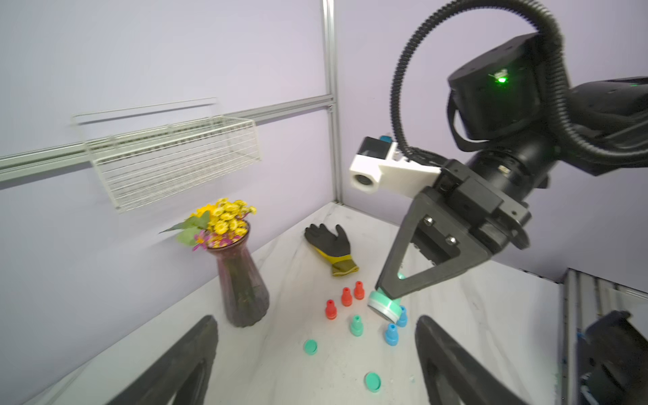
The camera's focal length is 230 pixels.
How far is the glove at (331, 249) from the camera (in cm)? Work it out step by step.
Real size ≈ 9.5 cm
Edge pixels: (322, 256), (347, 238)
Apparent size = √((347 - 322)² + (256 - 238)²) = 31 px
Depth = focal length × real size / apparent size = 230 × 9.5 / 31 = 70.5 cm
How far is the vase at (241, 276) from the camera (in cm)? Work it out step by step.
Real size ≈ 8.0 cm
Edge pixels: (220, 283), (258, 272)
Apparent size = √((258 - 220)² + (283 - 272)²) = 40 px
Depth = focal length × real size / apparent size = 230 × 8.0 / 40 = 46.0 cm
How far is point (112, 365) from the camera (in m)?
0.468
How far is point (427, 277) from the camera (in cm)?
17.2
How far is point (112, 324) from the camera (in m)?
0.516
